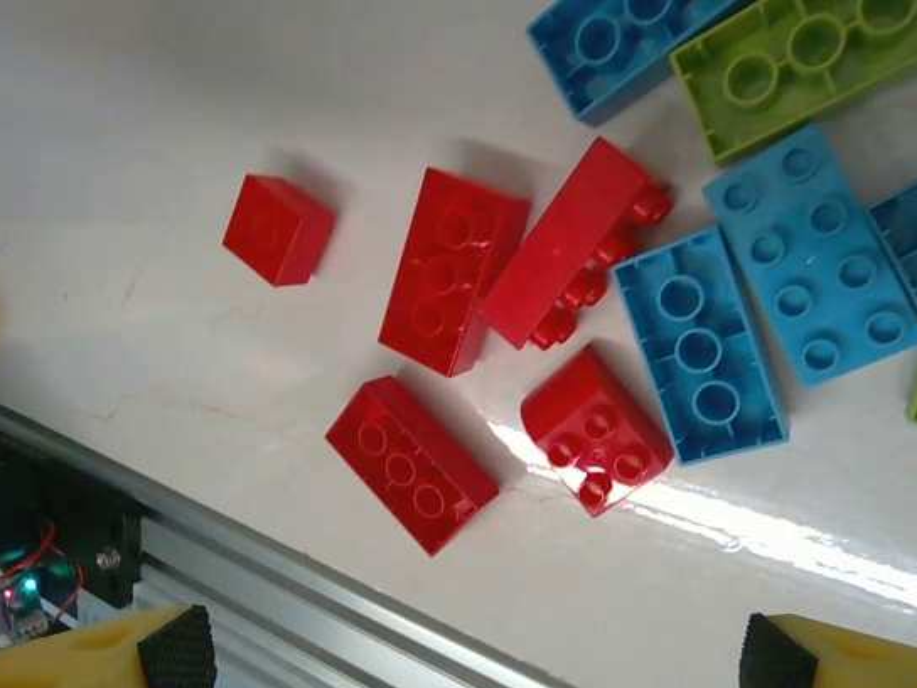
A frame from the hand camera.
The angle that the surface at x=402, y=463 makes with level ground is 2 deg.
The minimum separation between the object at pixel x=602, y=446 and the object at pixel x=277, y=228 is 10.0cm.
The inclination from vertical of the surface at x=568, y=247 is 88 deg.
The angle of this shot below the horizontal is 61 deg.
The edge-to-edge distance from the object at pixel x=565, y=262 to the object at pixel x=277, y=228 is 8.1cm.
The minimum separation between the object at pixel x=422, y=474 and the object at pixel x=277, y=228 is 4.9cm.
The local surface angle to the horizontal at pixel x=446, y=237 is 2 deg.
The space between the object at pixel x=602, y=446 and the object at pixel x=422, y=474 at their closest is 2.9cm.
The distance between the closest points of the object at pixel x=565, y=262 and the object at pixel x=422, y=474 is 5.5cm.
